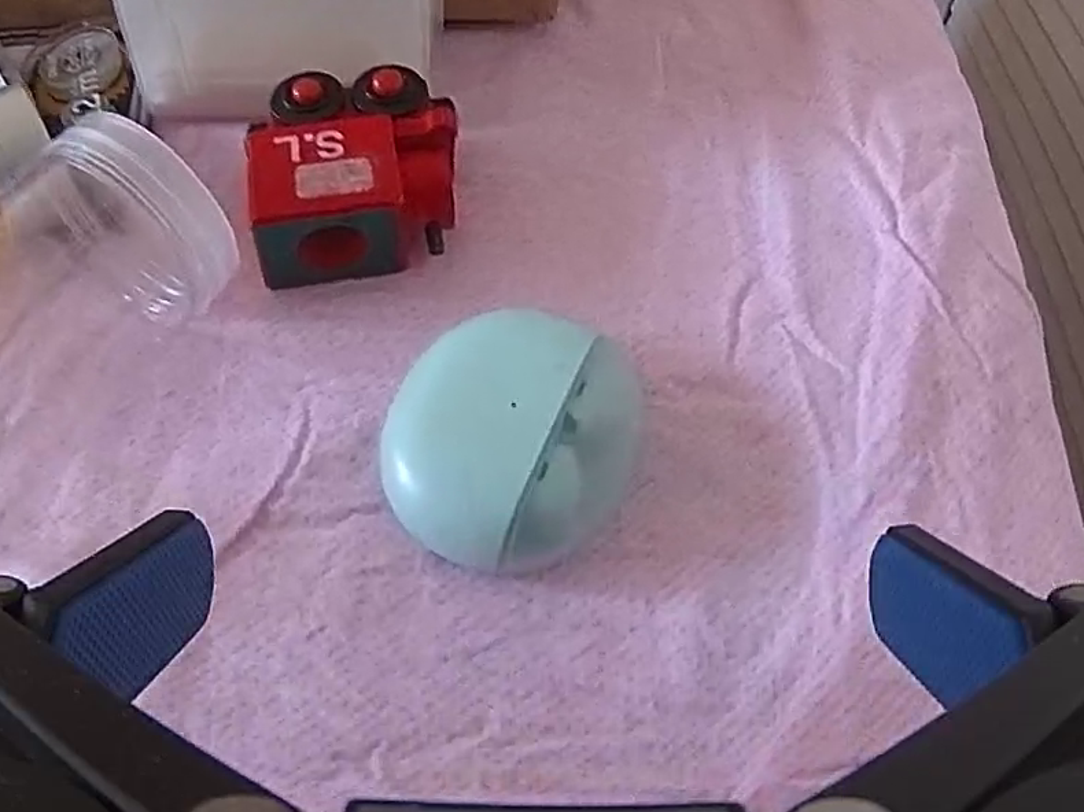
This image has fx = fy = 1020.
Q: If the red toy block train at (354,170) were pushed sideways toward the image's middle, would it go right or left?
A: Right.
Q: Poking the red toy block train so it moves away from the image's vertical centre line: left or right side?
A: Right.
